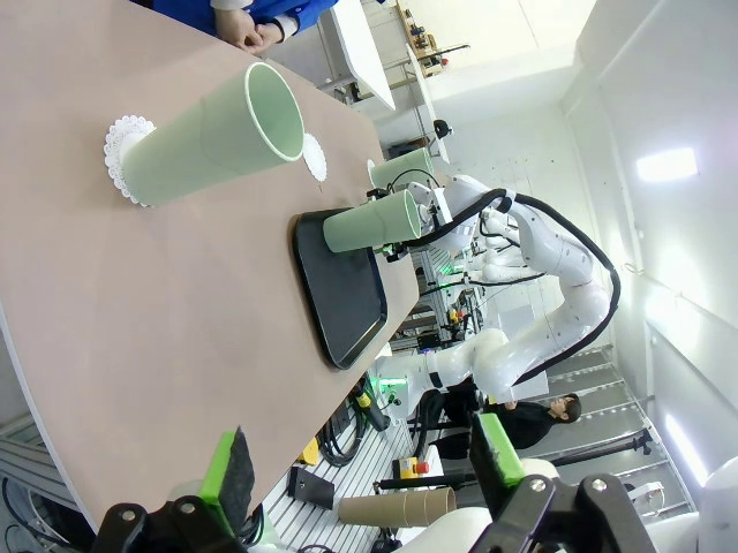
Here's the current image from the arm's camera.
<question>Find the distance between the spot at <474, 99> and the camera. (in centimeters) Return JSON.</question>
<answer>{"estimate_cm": 417.9}</answer>
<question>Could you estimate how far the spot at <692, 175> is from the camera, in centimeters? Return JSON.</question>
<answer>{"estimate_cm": 228.8}</answer>
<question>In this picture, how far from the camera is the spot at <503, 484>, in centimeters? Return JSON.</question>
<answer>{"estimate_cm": 9.0}</answer>
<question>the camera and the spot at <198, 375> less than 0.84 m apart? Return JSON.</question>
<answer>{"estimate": true}</answer>
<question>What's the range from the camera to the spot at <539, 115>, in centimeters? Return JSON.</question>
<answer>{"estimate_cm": 468.7}</answer>
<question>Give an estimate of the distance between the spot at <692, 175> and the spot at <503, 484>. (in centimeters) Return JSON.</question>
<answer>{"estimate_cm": 328.4}</answer>
